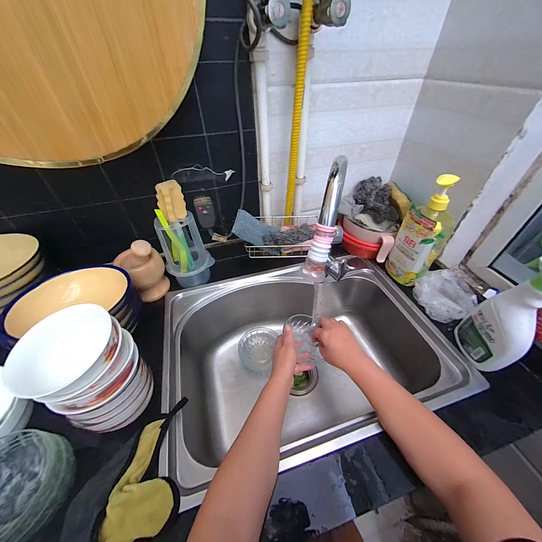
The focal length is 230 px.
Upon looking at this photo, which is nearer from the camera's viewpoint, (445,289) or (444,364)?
(444,364)

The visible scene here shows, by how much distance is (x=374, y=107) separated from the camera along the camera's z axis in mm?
548

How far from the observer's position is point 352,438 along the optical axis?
38.3cm

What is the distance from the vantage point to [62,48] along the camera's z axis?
27.9cm

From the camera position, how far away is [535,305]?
35.7 centimetres

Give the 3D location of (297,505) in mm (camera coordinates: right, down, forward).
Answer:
(38, 330, 324)

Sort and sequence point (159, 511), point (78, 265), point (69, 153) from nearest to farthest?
1. point (159, 511)
2. point (69, 153)
3. point (78, 265)

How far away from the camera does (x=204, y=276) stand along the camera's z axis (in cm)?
64.5

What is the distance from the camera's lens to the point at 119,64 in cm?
31.2

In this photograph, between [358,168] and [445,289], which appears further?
[358,168]

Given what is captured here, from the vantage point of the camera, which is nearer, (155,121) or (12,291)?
(155,121)

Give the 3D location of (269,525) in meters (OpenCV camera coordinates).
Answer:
(-0.002, 0.336, 0.304)

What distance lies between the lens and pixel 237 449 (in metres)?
0.321

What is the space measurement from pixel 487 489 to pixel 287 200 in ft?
1.884

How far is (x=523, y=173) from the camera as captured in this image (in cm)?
48.6

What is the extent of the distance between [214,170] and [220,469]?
554 millimetres

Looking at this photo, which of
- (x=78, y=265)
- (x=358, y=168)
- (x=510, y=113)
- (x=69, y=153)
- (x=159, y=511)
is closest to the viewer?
(x=159, y=511)

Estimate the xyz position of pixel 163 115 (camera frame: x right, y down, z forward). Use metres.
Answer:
(-0.171, -0.248, 0.367)

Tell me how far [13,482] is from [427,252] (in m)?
0.804

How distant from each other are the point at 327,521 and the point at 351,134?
2.441ft

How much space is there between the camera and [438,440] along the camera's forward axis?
32.0 centimetres

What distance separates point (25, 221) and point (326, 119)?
0.693 meters

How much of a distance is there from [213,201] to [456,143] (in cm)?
56.7
